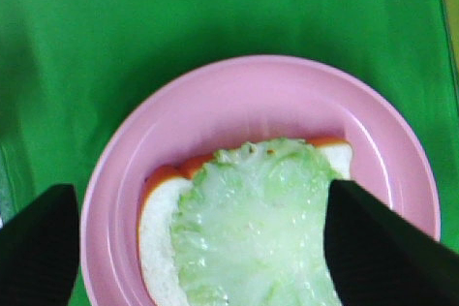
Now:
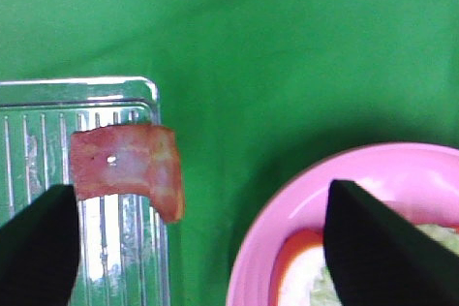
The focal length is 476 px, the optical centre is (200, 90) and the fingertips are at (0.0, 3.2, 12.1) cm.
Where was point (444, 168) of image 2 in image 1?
[293, 77]
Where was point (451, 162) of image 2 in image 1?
[297, 71]
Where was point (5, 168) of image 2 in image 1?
out of view
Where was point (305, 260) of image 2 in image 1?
[161, 196]
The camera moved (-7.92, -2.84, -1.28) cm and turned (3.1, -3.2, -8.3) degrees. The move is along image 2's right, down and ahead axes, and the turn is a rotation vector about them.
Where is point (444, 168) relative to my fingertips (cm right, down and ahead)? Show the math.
In image 1: (293, 77)
Lens distortion: small
With the camera's turn undone = (293, 77) rotated by (-3.1, 3.2, 8.3) degrees = (320, 118)
Disparity in x = 320 - 444 = -124 px
Pixels from centre = 320 - 200 = 120 px
Depth = (focal length * move right - pixels from centre * move ahead) / disparity = (476 * (-7.92) - 120 * (-1.28)) / (-124) = (-3769.92 - (-153.6)) / (-124) = -3616.32 / (-124) = 29.2 cm
Right of the camera ~ 14.8 cm
Down from the camera ~ 4.8 cm
From the fingertips = (right, down, depth) - fingertips = (14.8, 4.8, 29.2) - (0.0, 3.2, 12.1) = (14.8, 1.6, 17.1) cm
Between the fingers? no
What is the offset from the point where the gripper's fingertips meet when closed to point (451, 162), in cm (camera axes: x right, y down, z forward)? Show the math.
In image 1: (297, 71)
Lens distortion: small
With the camera's turn undone = (297, 71) rotated by (-3.1, 3.2, 8.3) degrees = (325, 113)
Disparity in x = 325 - 451 = -126 px
Pixels from centre = 325 - 200 = 125 px
Depth = (focal length * move right - pixels from centre * move ahead) / disparity = (476 * (-7.92) - 125 * (-1.28)) / (-126) = (-3769.92 - (-160)) / (-126) = -3609.92 / (-126) = 28.7 cm
Right of the camera ~ 14.9 cm
Down from the camera ~ 4.3 cm
From the fingertips = (right, down, depth) - fingertips = (14.9, 4.3, 28.7) - (0.0, 3.2, 12.1) = (14.9, 1.1, 16.6) cm
Between the fingers? no
